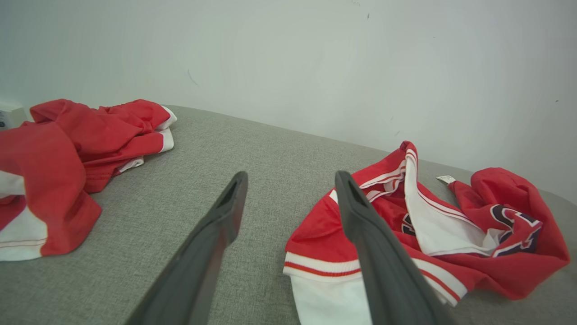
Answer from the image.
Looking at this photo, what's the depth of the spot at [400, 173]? 9.9 in
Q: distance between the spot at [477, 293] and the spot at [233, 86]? 21.9 in
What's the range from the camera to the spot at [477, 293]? 7.3 in
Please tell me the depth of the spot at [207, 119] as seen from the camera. 15.0 in
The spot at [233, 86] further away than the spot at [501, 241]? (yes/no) yes
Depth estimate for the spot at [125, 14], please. 19.1 in
